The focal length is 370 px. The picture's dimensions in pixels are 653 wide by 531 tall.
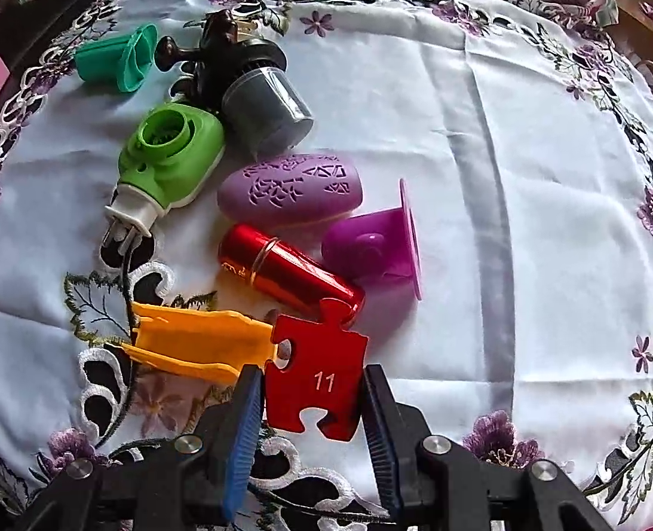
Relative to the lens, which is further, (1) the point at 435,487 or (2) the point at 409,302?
(2) the point at 409,302

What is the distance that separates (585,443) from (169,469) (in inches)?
8.59

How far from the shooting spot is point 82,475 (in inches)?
2.29

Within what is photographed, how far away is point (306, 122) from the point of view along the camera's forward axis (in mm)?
189

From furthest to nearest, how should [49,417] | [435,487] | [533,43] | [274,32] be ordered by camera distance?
[533,43]
[274,32]
[49,417]
[435,487]

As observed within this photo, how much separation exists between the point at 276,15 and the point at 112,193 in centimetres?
20.0

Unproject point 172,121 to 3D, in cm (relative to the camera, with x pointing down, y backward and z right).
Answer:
(-8.0, -17.7, -8.3)

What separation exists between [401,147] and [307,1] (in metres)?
0.20

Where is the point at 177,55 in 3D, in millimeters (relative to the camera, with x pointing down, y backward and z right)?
(-134, -192, -93)

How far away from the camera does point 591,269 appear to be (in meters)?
0.20

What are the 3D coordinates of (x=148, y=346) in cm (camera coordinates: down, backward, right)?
(3.8, -15.7, -8.4)

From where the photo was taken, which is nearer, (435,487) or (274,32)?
(435,487)

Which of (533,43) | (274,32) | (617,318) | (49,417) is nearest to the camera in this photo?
(49,417)

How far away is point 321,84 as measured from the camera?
24.2 cm

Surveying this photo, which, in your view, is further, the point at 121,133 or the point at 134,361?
the point at 121,133

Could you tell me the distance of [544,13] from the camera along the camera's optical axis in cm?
33.6

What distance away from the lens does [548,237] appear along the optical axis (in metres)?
0.21

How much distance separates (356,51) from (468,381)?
0.25 meters

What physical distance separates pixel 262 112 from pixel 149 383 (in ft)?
0.49

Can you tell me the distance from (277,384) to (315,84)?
213mm

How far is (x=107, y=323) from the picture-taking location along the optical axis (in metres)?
0.16

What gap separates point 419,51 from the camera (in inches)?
10.57

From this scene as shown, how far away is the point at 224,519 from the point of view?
60 millimetres
